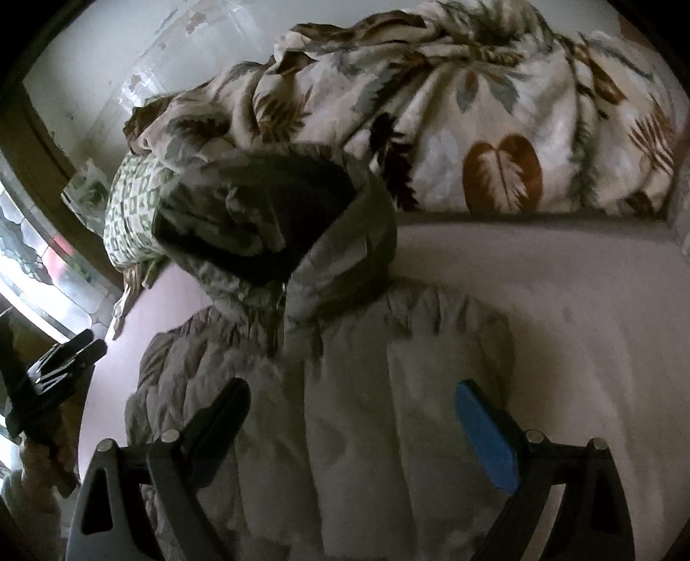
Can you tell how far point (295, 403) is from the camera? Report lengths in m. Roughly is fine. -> 0.24 m
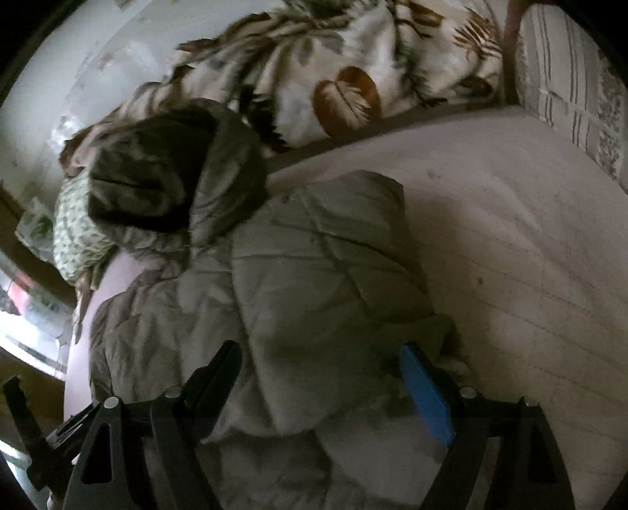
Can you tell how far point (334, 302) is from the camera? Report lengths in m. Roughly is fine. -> 0.14 m
